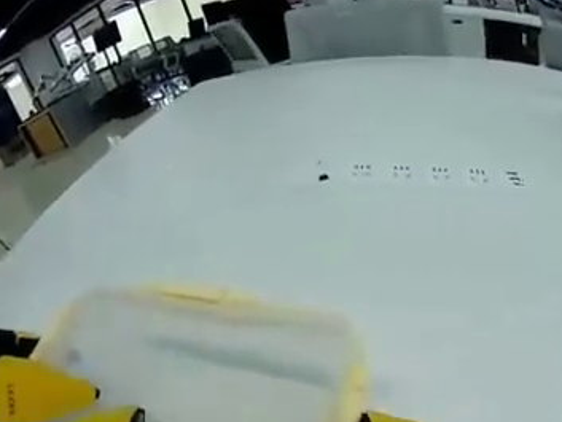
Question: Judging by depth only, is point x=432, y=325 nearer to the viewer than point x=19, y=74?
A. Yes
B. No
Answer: A. Yes

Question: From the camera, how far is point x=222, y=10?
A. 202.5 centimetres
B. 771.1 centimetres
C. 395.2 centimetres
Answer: C. 395.2 centimetres

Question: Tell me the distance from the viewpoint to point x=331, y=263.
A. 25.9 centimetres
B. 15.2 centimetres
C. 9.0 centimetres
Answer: A. 25.9 centimetres

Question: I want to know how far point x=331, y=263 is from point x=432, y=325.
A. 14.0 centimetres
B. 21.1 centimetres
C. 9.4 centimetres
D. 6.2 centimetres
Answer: C. 9.4 centimetres

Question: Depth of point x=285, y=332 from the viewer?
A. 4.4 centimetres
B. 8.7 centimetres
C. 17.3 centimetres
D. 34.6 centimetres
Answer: C. 17.3 centimetres

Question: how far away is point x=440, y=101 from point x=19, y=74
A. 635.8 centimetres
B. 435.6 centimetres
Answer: A. 635.8 centimetres

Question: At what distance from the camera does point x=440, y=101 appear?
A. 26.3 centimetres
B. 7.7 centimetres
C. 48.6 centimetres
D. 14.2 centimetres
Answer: C. 48.6 centimetres

